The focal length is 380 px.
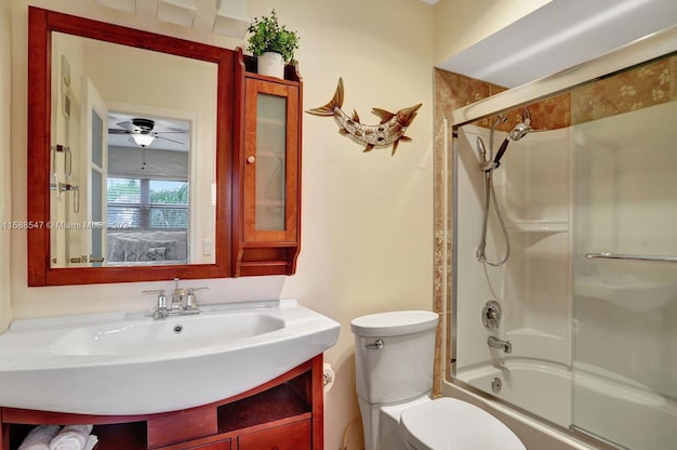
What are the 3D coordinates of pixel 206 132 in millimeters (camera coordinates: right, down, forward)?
(-529, -369, 1509)

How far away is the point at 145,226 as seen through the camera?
4.66 ft

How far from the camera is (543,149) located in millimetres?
2248

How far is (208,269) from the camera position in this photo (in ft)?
4.96

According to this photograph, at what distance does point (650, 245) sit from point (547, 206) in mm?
605

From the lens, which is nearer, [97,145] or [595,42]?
[97,145]

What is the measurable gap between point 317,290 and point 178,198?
73 centimetres

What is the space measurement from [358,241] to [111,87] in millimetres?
1205

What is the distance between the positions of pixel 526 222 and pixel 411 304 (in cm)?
91

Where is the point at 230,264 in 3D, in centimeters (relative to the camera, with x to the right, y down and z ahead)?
(-44, 16, 154)

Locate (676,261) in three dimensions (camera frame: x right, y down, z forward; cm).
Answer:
(137, 15, 152)

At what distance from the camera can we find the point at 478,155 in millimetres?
2180

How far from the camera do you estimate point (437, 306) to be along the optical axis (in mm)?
2124

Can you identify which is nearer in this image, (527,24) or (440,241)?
(527,24)

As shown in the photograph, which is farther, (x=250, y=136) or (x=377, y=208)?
(x=377, y=208)

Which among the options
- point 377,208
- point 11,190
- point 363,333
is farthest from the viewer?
point 377,208

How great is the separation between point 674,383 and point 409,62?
6.34ft

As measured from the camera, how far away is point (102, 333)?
126cm

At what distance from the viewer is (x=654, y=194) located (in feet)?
5.56

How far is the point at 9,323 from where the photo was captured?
4.01 feet

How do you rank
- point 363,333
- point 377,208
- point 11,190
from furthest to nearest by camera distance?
point 377,208 → point 363,333 → point 11,190

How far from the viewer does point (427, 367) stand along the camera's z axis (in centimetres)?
175

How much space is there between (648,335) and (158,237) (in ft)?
7.14
